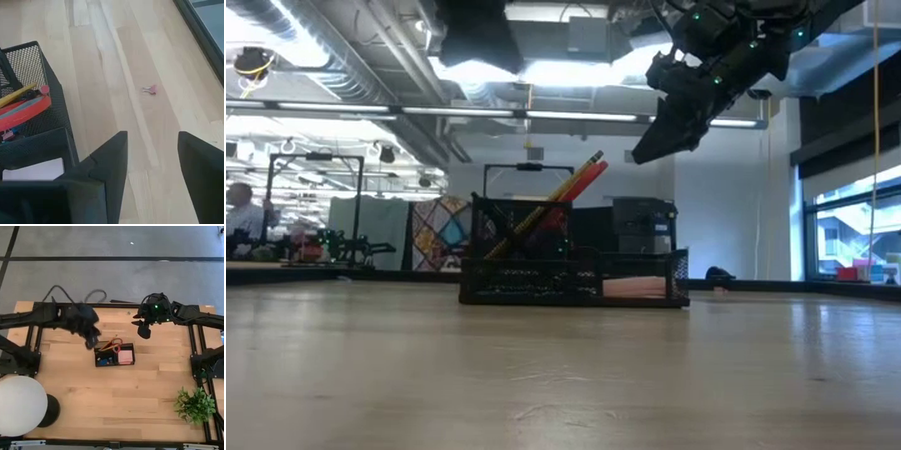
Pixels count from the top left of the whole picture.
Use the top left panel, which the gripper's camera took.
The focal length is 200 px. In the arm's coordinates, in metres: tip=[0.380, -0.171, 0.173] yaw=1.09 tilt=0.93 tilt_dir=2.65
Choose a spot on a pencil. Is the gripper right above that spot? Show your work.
Pencil: at (2, 101)
Going straight down, the gripper lands at: (136, 200)
Offset right in the picture ~ -0.126 m
Offset up in the picture ~ 0.060 m
Picture right, in the arm's axes = (cos(yaw), sin(yaw)) = (cos(1.09), sin(1.09)) = (0.462, 0.887)
Picture up, in the arm's axes = (-sin(yaw), cos(yaw)) = (-0.887, 0.462)
Move = offset right * picture right + offset up * picture up = -0.126 * (0.462, 0.887) + 0.060 * (-0.887, 0.462) = (-0.111, -0.084) m
Target = tip + move = (0.380, -0.171) + (-0.111, -0.084) = (0.269, -0.255) m
Distance to move = sqrt((-0.111)**2 + (-0.084)**2) = 0.139 m
Lined up (within 0.02 m)? 0.139 >= 0.02, so no
